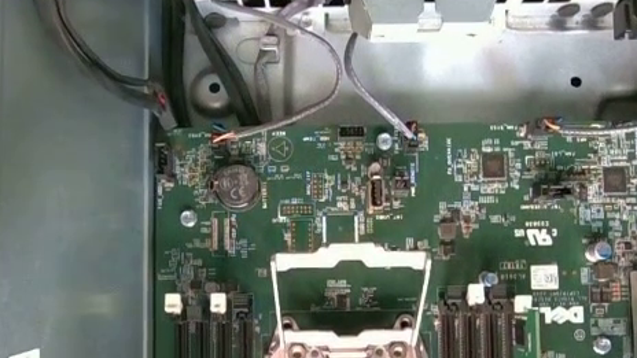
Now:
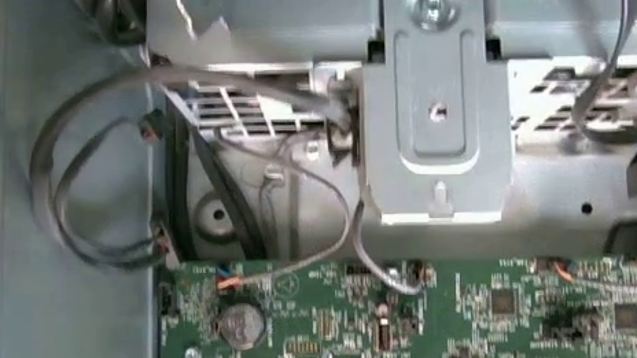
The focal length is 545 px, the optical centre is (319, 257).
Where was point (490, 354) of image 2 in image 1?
[481, 215]
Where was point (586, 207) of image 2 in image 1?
[575, 80]
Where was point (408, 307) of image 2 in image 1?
[400, 171]
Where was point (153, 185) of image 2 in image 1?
[149, 49]
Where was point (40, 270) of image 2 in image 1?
[39, 56]
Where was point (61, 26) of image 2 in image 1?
out of view
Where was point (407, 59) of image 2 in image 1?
out of view
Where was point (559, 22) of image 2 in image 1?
out of view
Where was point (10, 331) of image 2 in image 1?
[9, 90]
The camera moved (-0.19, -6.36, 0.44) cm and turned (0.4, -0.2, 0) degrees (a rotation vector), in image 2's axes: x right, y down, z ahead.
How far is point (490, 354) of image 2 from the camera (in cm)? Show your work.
Same point in image 1: (481, 215)
Lens distortion: small
Without the rotation = (481, 215) rotated by (-0.4, 0.2, 0) degrees = (483, 219)
Disparity in y = 219 - 354 = -135 px
Pixels from centre = 219 - 257 = -38 px
Depth = (focal length * move down - pixels from centre * move ahead) / disparity = (545 * (-6.36) - (-38) * 0.44) / (-135) = (-3466.2 - (-16.72)) / (-135) = -3449.48 / (-135) = 25.6 cm
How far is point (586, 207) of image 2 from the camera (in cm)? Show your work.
Same point in image 1: (575, 80)
Lens distortion: small
Without the rotation = (575, 80) rotated by (-0.4, 0.2, 0) degrees = (577, 84)
Disparity in y = 84 - 207 = -123 px
Pixels from centre = 84 - 257 = -173 px
Depth = (focal length * move down - pixels from centre * move ahead) / disparity = (545 * (-6.36) - (-173) * 0.44) / (-123) = (-3466.2 - (-76.12)) / (-123) = -3390.08 / (-123) = 27.6 cm
